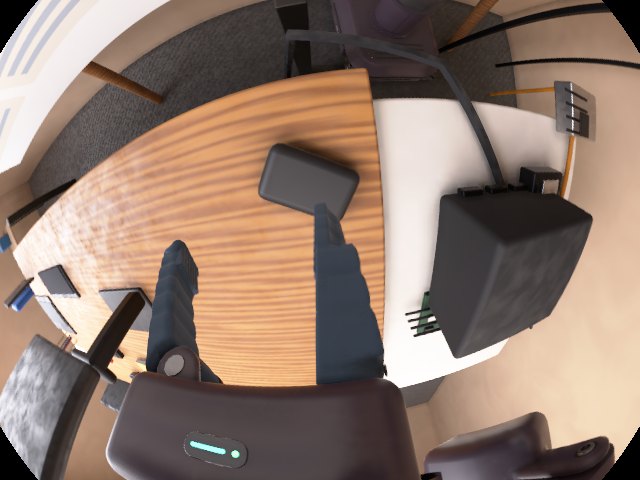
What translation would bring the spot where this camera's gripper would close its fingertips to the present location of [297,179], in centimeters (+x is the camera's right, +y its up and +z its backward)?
(-2.9, 6.9, -10.9)

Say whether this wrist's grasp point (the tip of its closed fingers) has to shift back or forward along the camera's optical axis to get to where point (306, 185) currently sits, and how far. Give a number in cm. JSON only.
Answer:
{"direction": "forward", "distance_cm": 11.3}

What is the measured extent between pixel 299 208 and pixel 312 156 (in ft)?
0.258

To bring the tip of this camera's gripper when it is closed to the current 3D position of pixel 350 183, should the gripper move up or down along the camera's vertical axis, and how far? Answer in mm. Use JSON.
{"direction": "up", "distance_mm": 65}

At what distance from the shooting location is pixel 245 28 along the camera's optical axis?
683 mm

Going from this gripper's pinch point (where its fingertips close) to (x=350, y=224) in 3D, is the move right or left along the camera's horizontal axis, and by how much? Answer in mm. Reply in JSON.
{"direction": "right", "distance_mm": 54}

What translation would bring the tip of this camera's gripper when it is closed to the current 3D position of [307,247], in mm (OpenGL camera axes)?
(-19, -28, -201)

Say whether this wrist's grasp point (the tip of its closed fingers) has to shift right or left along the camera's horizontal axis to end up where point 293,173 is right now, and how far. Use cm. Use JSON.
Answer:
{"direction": "left", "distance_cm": 3.4}

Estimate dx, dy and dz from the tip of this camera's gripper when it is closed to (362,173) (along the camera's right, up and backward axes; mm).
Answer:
(68, 88, -137)

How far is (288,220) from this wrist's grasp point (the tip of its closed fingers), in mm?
182

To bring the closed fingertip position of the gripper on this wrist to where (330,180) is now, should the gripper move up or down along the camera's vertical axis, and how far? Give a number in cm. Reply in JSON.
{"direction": "up", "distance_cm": 6.8}

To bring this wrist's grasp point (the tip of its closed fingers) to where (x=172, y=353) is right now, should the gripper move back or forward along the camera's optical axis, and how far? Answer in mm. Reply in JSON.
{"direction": "back", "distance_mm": 119}

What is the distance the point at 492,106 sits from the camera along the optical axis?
27.2 centimetres

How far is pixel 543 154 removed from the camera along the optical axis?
30.3 centimetres

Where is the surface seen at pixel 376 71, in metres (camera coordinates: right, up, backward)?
(0.226, 0.674, -0.696)

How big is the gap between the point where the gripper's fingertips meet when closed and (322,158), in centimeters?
14.4

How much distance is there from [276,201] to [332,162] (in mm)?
98

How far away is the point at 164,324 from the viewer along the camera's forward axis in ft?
0.285

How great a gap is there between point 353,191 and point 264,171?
0.131 metres

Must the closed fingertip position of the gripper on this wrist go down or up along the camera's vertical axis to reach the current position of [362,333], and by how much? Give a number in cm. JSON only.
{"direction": "down", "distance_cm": 4.6}
